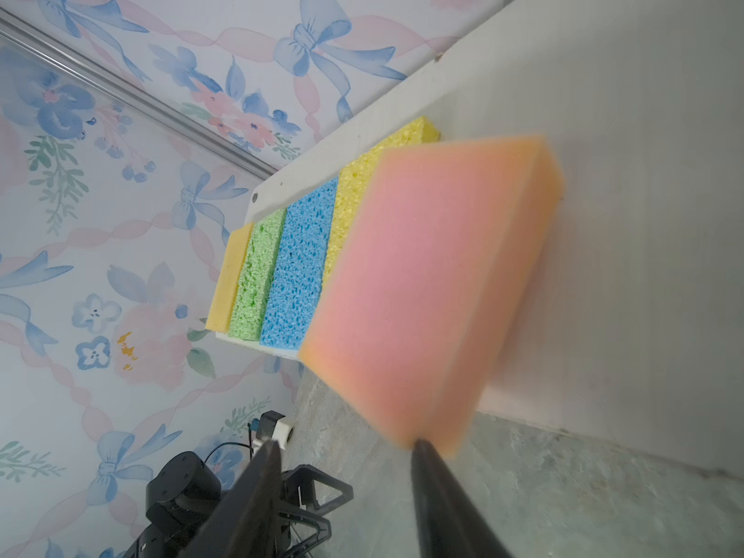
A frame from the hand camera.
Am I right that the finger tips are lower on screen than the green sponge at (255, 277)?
yes
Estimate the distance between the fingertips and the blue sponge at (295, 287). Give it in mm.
155 millimeters
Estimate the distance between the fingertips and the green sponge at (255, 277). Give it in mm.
226 millimeters
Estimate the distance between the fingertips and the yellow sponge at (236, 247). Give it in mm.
305 millimeters
